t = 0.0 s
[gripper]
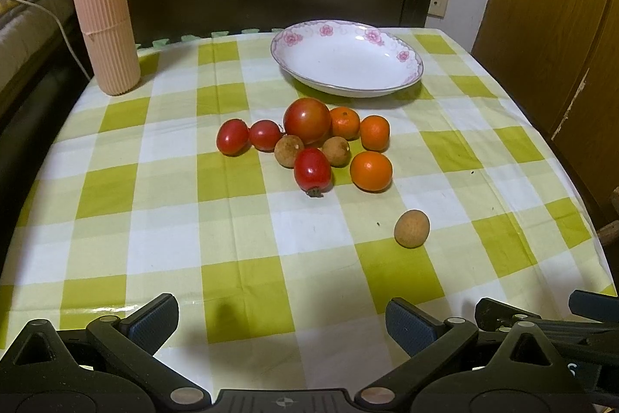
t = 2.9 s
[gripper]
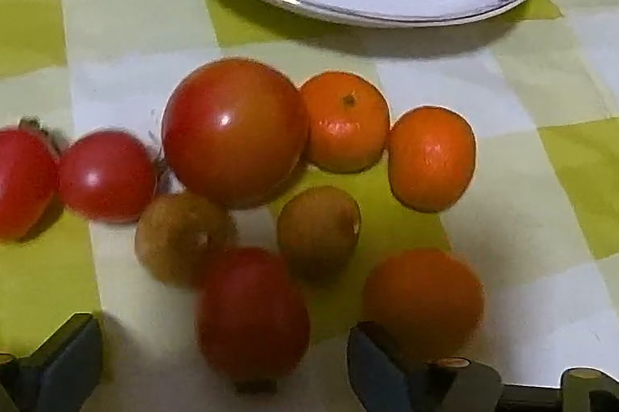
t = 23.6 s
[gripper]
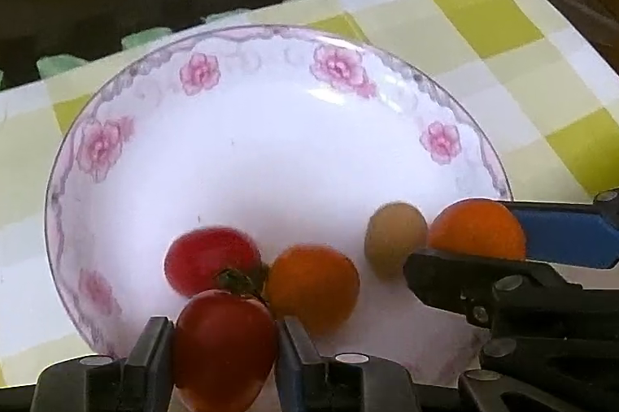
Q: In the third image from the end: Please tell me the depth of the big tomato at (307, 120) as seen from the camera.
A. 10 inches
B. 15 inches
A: A
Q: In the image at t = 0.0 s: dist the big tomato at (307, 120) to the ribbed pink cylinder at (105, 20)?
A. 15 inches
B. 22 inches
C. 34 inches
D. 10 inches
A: D
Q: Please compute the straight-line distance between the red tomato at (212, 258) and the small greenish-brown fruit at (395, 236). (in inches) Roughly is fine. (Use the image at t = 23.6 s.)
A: 3 inches
